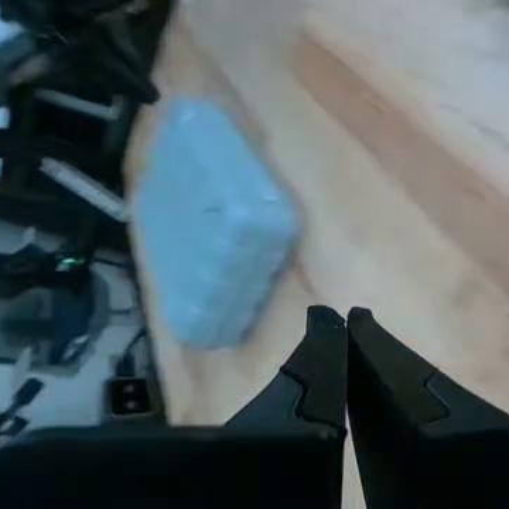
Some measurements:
How far is it from the fingertips to the case at [214, 242] in mm? Tell me briefly. -> The case at [214, 242] lies roughly 181 mm from the fingertips.
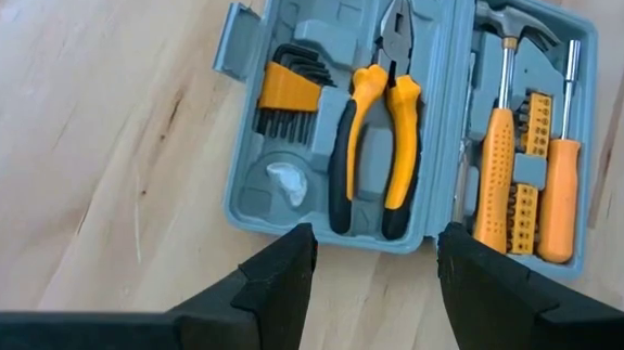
How far is it from the fingertips to the hammer in mm? Tell me briefly. -> The hammer lies roughly 175 mm from the fingertips.
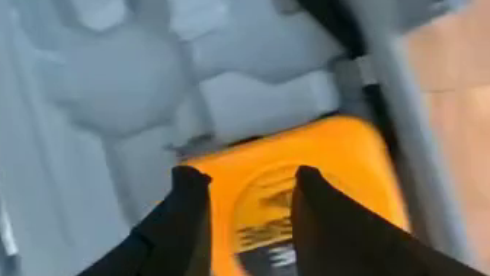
How far is it from the fingertips to the yellow tape measure at [258, 233] in mm? Tell me briefly. -> The yellow tape measure at [258, 233] lies roughly 28 mm from the fingertips.
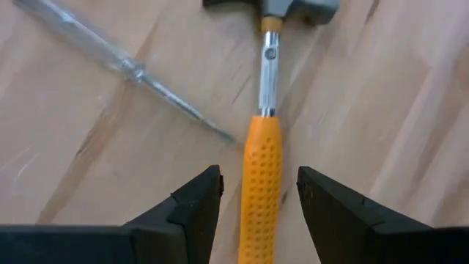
How far is it from the fingertips to the handle in mm? Tell me briefly. -> The handle lies roughly 21 mm from the fingertips.
